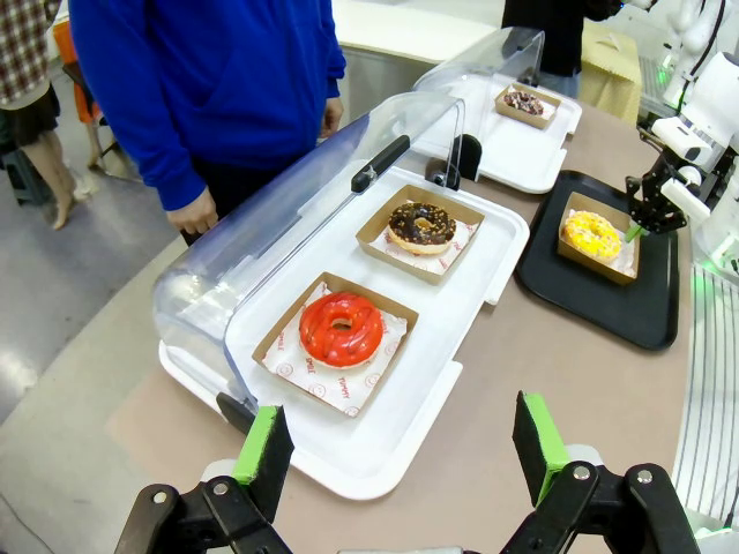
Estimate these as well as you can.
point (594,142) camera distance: 81 cm.
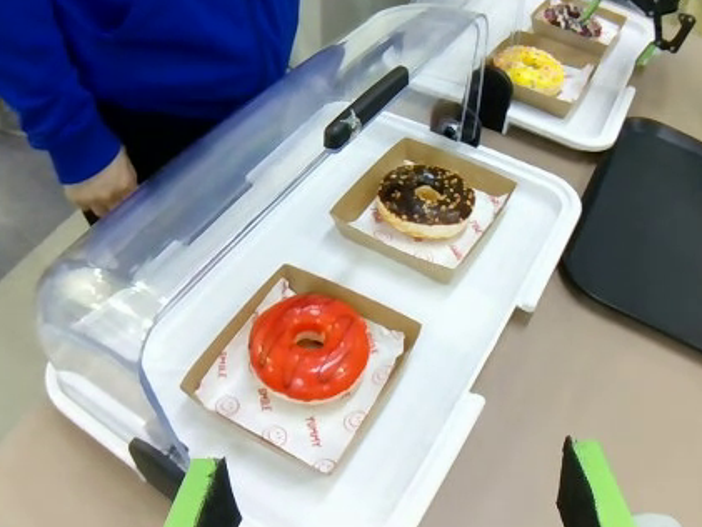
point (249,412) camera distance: 44 cm.
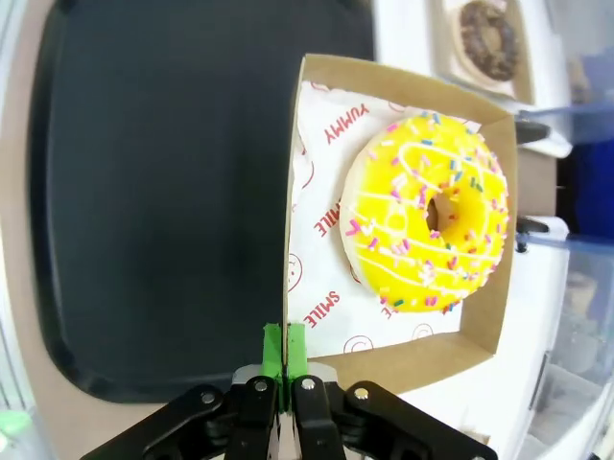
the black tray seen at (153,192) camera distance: 23 cm.
